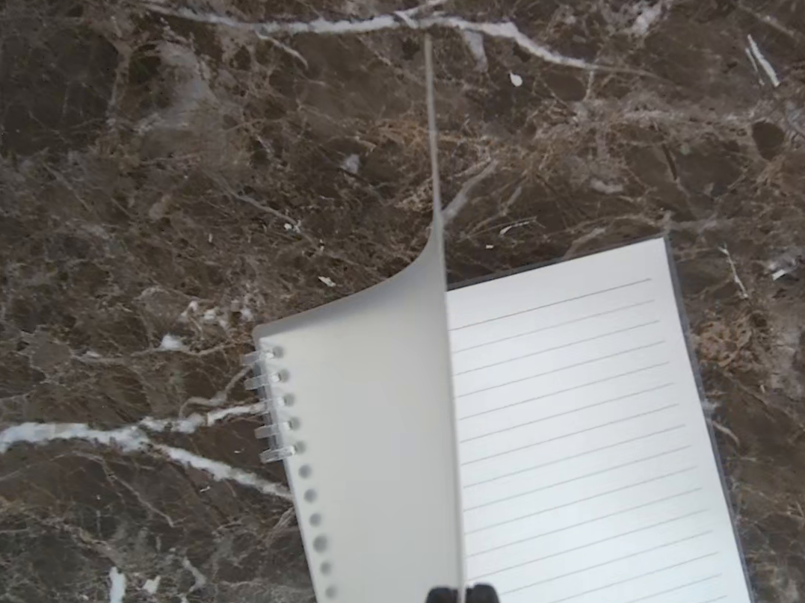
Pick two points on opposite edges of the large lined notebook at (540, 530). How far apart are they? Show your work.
Real size ≈ 18.0 cm
Endpoints: (315, 585), (722, 487)
Size in the image = sqrt((722 - 315)^2 + (585 - 487)^2) = 419 px
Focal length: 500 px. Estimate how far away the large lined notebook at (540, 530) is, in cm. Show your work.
Distance = focal length * real size / size in the image = 500 * 18.0 / 419 = 21.5 cm
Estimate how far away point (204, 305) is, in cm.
21.4
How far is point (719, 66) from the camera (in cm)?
23.6
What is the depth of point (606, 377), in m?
0.223
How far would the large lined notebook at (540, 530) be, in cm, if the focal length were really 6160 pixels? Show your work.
Distance = focal length * real size / size in the image = 6160 * 18.0 / 419 = 264.6 cm
